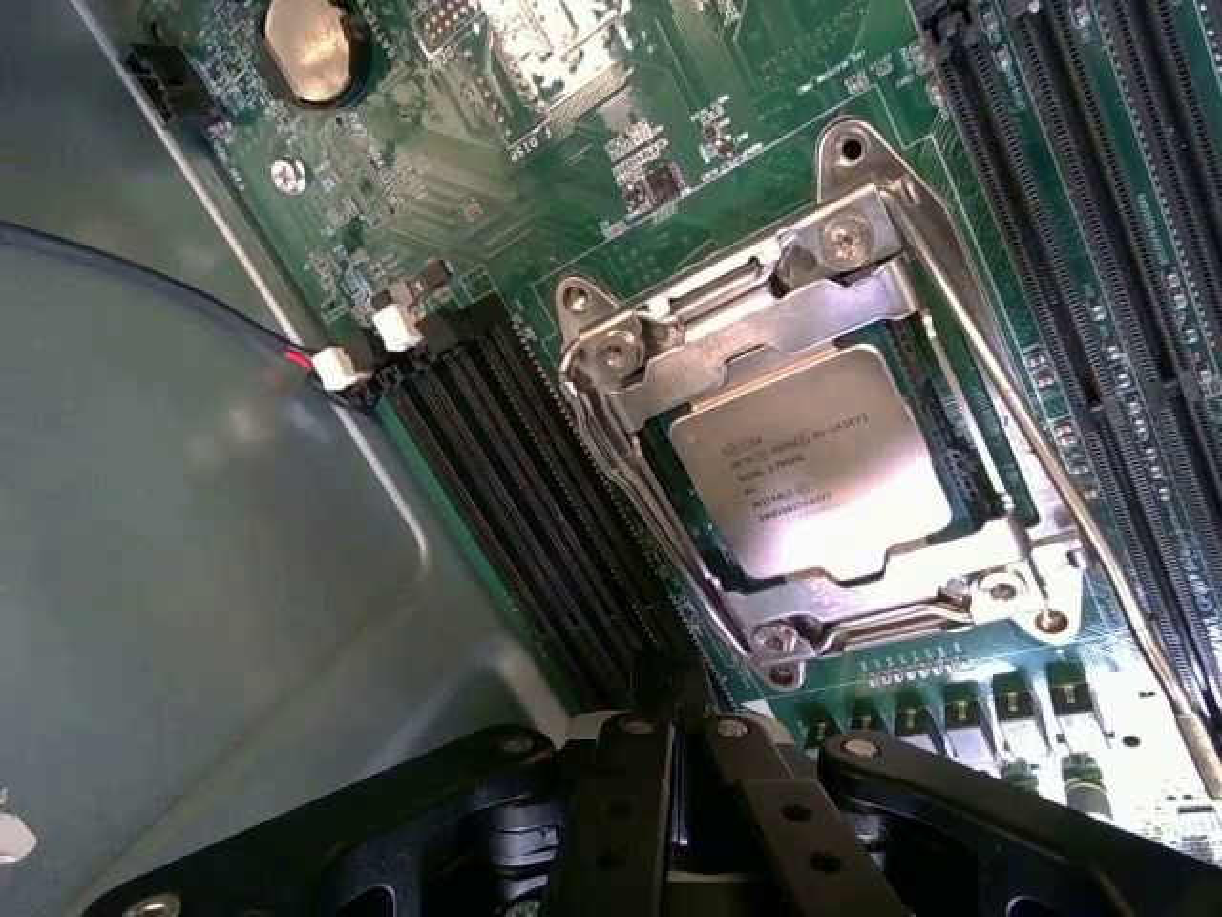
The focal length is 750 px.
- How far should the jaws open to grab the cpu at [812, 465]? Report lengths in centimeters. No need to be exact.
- Close to 4 cm.
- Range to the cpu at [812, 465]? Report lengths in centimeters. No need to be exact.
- The cpu at [812, 465] sits about 14 cm away.
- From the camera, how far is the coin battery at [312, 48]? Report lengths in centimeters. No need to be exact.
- Approximately 14 cm.
